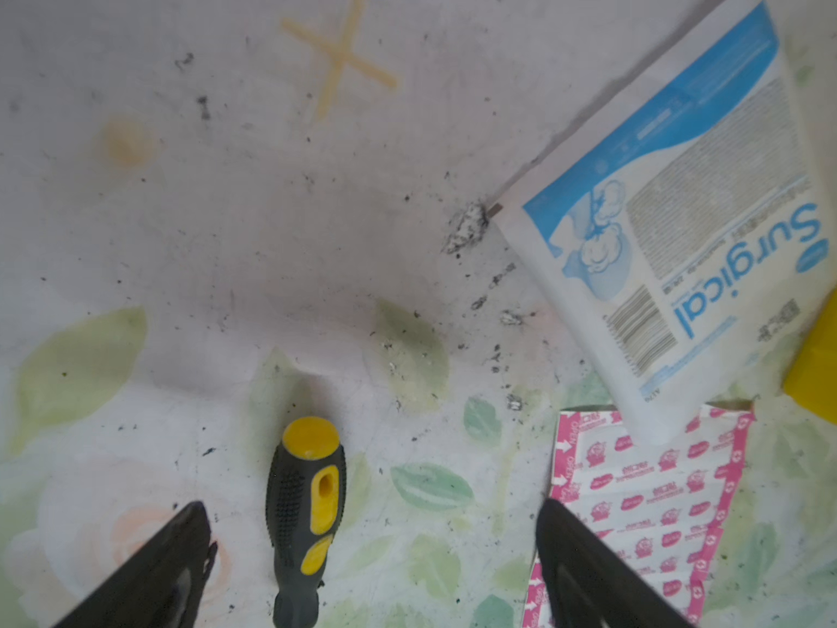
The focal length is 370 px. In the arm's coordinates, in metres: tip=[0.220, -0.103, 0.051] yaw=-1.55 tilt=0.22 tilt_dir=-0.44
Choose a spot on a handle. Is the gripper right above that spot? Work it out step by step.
Handle: pixel (307, 510)
Spot straight below the gripper: (362, 432)
Error right in the picture ≈ -0.019 m
Error up in the picture ≈ -0.010 m
Picture right, in the arm's axes = (cos(yaw), sin(yaw)) = (cos(-1.55), sin(-1.55)) = (0.021, -1.000)
Picture up, in the arm's axes = (-sin(yaw), cos(yaw)) = (1.000, 0.021)
Move = error right × picture right + error up × picture up = -0.019 × (0.021, -1.000) + (-0.010) × (1.000, 0.021) = (-0.010, 0.019) m
Goal = tip + move = (0.220, -0.103) + (-0.010, 0.019) = (0.210, -0.084) m
Distance to move = √((-0.010)² + 0.019²) = 0.021 m
Lined up (within 0.02 m)? 0.021 ≥ 0.02, so no
